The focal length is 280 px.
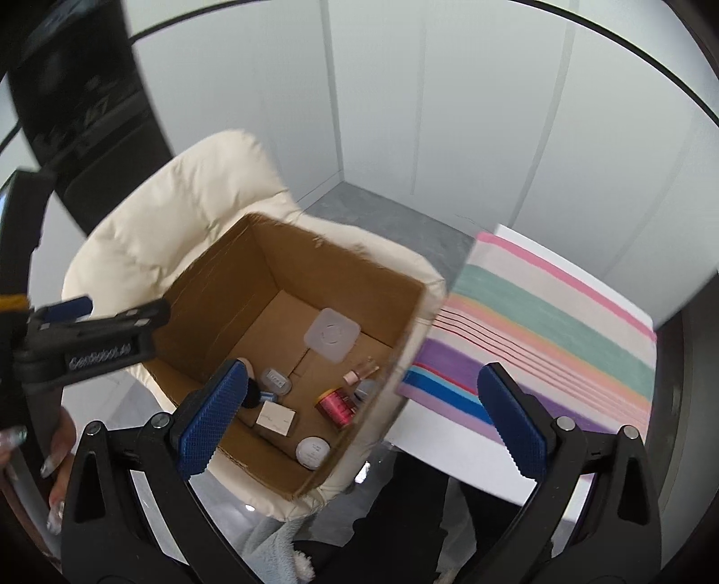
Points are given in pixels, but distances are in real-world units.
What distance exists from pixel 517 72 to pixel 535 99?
4.05 inches

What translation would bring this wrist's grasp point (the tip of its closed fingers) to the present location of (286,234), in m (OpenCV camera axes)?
(-0.110, -0.108, 0.260)

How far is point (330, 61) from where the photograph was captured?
89.8cm

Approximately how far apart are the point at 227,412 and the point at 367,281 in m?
0.290

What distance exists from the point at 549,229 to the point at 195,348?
3.832ft

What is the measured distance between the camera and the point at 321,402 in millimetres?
396

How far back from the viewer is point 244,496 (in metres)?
0.260

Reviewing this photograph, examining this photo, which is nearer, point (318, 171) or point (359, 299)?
point (359, 299)

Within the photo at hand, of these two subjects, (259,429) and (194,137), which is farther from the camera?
(194,137)

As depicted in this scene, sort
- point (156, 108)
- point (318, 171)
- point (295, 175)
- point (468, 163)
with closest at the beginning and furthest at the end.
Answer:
point (156, 108) < point (468, 163) < point (295, 175) < point (318, 171)

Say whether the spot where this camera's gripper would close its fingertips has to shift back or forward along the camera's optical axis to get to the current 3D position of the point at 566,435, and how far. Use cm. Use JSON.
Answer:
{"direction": "back", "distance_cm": 7.1}

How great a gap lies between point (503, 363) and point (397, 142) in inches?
38.82

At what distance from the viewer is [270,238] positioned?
42.2 centimetres

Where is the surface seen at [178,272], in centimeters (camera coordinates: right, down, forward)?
(-35.8, -2.3, 45.8)

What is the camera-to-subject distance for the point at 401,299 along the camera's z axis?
0.356 m

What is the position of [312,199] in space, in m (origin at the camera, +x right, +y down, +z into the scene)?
(-0.243, -0.428, 1.350)

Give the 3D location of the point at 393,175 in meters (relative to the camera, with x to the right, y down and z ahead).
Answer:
(0.153, -0.505, 1.219)

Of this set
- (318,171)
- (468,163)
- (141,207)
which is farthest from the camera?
(318,171)

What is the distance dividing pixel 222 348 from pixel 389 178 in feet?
3.515

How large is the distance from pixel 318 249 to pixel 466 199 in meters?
0.902

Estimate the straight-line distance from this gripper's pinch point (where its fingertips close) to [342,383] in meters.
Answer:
0.355

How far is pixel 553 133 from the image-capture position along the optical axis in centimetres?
62.5

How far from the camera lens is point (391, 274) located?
1.085 feet

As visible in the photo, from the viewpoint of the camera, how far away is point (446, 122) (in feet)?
2.812

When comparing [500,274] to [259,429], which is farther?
[500,274]

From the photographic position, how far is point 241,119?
77.8 cm

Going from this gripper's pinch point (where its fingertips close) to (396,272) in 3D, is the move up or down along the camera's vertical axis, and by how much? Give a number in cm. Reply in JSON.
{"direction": "up", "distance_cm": 5.0}
